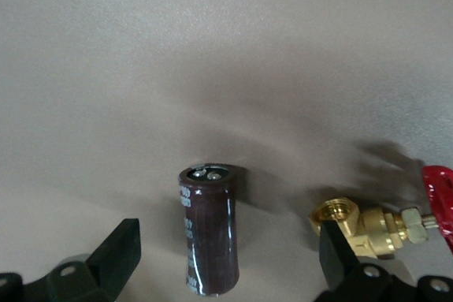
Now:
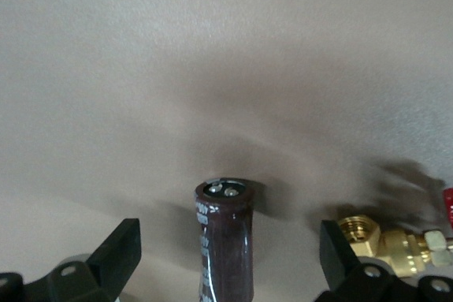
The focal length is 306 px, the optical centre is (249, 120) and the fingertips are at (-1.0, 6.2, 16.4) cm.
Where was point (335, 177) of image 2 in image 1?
[317, 160]
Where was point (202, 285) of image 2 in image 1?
[187, 267]
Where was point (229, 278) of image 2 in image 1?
[213, 260]
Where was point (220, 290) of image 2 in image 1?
[204, 271]
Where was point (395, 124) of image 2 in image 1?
[375, 108]
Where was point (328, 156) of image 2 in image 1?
[311, 141]
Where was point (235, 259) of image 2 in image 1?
[219, 240]
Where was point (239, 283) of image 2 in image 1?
[224, 264]
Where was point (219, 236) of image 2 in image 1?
[202, 218]
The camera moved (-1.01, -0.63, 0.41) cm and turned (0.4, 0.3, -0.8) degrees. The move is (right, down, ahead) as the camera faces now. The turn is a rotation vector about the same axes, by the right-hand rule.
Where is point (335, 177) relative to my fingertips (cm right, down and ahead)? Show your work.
Same point in image 1: (317, 160)
Lens distortion: small
Corrected for the turn = (317, 160) rotated by (-0.4, -0.3, 0.8) degrees = (315, 163)
Parallax in x = 315 - 335 = -20 px
Pixels from centre = 315 - 249 = 66 px
Depth = (focal length * move right - pixels from centre * move ahead) / parallax = (306 * (-1.01) - 66 * 0.41) / (-20) = (-309.06 - 27.06) / (-20) = -336.12 / (-20) = 16.8 cm
Right of the camera = (x - centre x) * depth / focal length = (335 - 249) * 16.8 / 306 = 4.7 cm
Down from the camera = (y - centre y) * depth / focal length = (177 - 120) * 16.8 / 306 = 3.1 cm
From the fingertips = (right, down, depth) - fingertips = (4.7, 3.1, 16.8) - (-1.0, 6.2, 16.4) = (5.7, -3.1, 0.4) cm
Is that point where the fingertips would close? no
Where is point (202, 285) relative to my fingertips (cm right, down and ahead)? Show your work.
Same point in image 1: (187, 267)
Lens distortion: small
Corrected for the turn = (187, 267) rotated by (-0.4, -0.3, 0.8) degrees = (183, 269)
Parallax in x = 183 - 202 = -19 px
Pixels from centre = 183 - 249 = -66 px
Depth = (focal length * move right - pixels from centre * move ahead) / parallax = (306 * (-1.01) - (-66) * 0.41) / (-19) = (-309.06 - (-27.06)) / (-19) = -282 / (-19) = 14.8 cm
Right of the camera = (x - centre x) * depth / focal length = (202 - 249) * 14.8 / 306 = -2.3 cm
Down from the camera = (y - centre y) * depth / focal length = (285 - 120) * 14.8 / 306 = 8.0 cm
From the fingertips = (right, down, depth) - fingertips = (-2.3, 8.0, 14.8) - (-1.0, 6.2, 16.4) = (-1.3, 1.8, -1.6) cm
Is that point where the fingertips would close? maybe
